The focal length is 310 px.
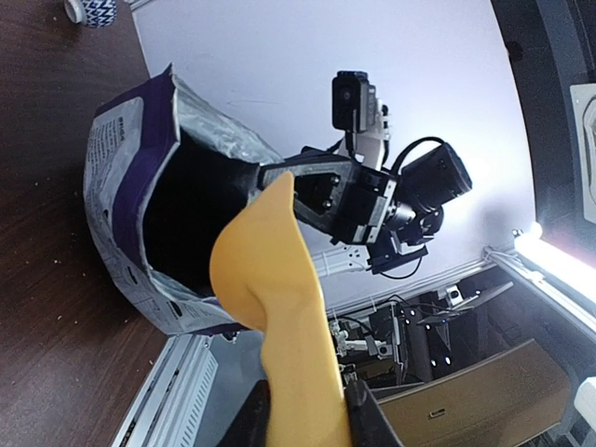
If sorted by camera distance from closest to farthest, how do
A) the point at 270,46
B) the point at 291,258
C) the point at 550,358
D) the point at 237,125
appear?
the point at 291,258, the point at 237,125, the point at 270,46, the point at 550,358

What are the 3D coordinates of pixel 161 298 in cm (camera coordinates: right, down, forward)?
(-13.7, 6.2, 27.2)

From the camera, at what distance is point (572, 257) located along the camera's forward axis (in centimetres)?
51.8

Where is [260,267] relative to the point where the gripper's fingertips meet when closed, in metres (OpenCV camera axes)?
(-0.018, -0.040, 0.024)

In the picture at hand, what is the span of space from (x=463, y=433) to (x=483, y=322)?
217.0 cm

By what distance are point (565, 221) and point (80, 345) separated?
3.049 m

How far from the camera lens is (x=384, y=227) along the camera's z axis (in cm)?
32.9

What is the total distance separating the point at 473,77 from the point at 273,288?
863mm

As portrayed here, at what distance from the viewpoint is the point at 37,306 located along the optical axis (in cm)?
22.2

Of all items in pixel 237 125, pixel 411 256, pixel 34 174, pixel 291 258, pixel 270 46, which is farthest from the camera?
pixel 270 46

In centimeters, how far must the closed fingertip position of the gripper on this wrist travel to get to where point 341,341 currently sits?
133.2

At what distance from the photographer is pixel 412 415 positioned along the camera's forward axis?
97.75 inches

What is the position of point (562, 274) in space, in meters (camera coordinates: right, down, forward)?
(0.551, 0.089, 0.518)

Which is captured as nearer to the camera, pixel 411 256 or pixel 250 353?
pixel 411 256

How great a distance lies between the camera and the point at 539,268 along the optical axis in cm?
60.8

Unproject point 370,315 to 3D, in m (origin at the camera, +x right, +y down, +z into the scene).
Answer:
(0.186, 0.239, 0.879)

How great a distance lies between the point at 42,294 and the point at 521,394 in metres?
3.247

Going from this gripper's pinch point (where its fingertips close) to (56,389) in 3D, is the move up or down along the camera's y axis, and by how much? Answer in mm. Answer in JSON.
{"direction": "down", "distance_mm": 96}

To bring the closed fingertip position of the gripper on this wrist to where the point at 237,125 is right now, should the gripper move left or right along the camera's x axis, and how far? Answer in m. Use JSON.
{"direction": "left", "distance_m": 0.053}

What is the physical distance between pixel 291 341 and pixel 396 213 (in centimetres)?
25.5

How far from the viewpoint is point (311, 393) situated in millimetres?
76

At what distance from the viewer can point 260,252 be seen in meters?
0.120

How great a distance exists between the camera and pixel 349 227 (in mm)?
256

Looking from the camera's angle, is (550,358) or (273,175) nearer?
(273,175)

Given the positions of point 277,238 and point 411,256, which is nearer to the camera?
point 277,238

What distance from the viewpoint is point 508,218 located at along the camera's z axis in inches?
31.90

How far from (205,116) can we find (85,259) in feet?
0.828
